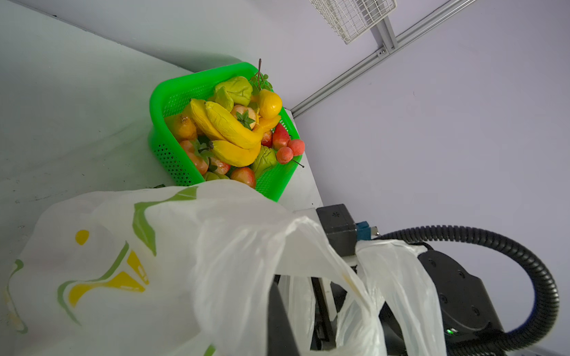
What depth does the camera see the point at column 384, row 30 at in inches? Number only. 25.8
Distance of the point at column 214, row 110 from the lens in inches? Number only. 14.3
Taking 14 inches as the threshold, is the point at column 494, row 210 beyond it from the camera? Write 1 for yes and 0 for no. 1
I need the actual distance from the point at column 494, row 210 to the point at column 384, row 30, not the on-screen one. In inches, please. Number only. 21.3
